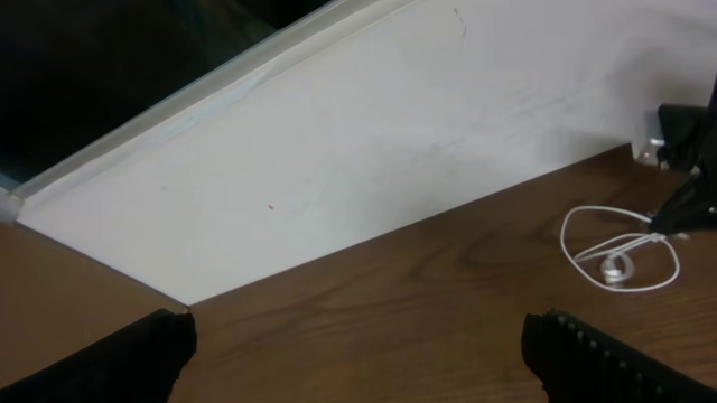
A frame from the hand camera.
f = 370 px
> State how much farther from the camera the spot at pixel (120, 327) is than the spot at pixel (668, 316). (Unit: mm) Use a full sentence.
Subtracting the depth of the spot at pixel (668, 316) from that of the spot at pixel (120, 327) gives 244 millimetres.
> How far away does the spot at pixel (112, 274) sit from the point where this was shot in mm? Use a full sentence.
Seen from the camera, the spot at pixel (112, 274) lies at a depth of 679 millimetres.
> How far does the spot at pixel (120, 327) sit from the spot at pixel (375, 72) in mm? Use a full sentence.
The segment joining the spot at pixel (375, 72) and the spot at pixel (120, 327) has a length of 640 millimetres.
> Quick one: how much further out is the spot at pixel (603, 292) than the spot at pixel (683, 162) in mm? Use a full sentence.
The camera's distance to the spot at pixel (603, 292) is greater than its distance to the spot at pixel (683, 162) by 192 millimetres.
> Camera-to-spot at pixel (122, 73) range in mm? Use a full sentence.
The depth of the spot at pixel (122, 73) is 465 millimetres.
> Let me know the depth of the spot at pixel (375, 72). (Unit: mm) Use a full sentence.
The depth of the spot at pixel (375, 72) is 440 millimetres.
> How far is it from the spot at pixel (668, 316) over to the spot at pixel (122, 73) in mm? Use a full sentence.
The distance from the spot at pixel (668, 316) to the spot at pixel (122, 73) is 729 millimetres.
